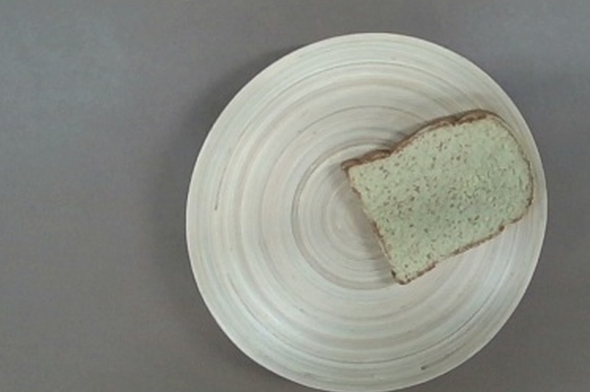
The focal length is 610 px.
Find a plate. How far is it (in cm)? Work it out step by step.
Pixel: (295, 281)
Endpoints: (186, 214), (546, 214)
Span in the image = 546 - 186 = 360 px
Physical span ≈ 29.9 cm
Distance from the camera = focal length * physical span / span in the image = 610 * 29.9 / 360 = 50.7 cm
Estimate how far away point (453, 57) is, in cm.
48.5
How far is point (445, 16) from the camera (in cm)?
52.4
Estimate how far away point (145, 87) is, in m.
0.477
